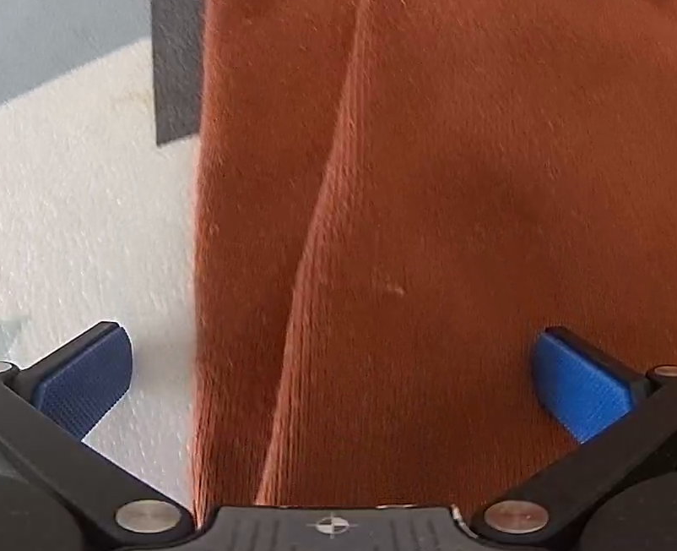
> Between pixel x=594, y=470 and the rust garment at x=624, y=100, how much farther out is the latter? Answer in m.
My estimate is 0.09 m.
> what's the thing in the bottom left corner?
a gripper finger with a blue pad
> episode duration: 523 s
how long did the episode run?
It ran for 523 s.
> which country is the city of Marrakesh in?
Marrakesh is in Morocco.
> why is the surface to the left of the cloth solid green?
It isn't solid green, it's mostly white with grey patches.
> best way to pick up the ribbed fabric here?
pinch a raised fold, lift gently
